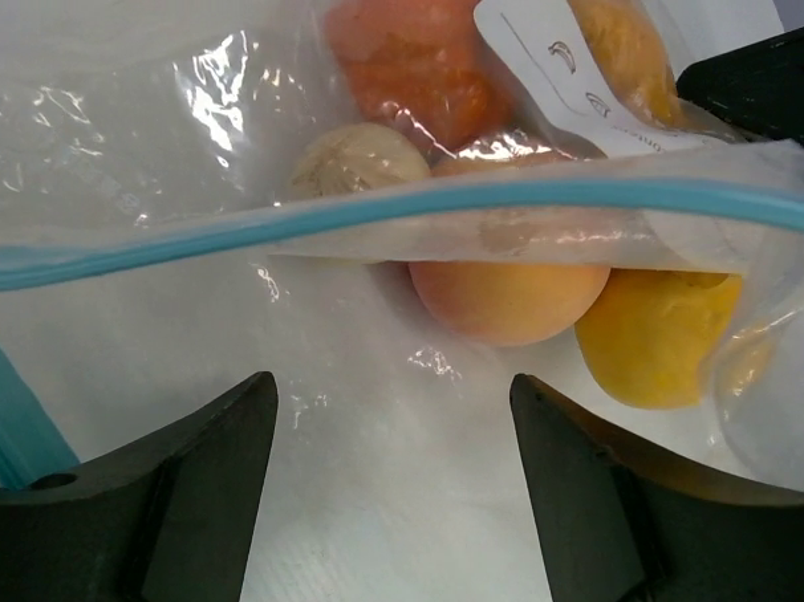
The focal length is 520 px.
If the camera pans left, will the teal zip strip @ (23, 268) drift toward the middle of the frame?
A: yes B: no
A
Listing the orange ball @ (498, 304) and the teal zip strip by position from left to right, someone accidentally reversed the order. Which ended up last, the teal zip strip or the orange ball?
A: the orange ball B: the teal zip strip
B
